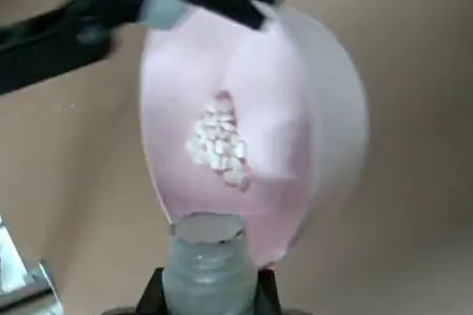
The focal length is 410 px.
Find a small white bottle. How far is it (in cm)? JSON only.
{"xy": [210, 271], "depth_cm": 12.2}
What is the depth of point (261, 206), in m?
0.208
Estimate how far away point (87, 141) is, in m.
0.515
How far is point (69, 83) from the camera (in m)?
0.524
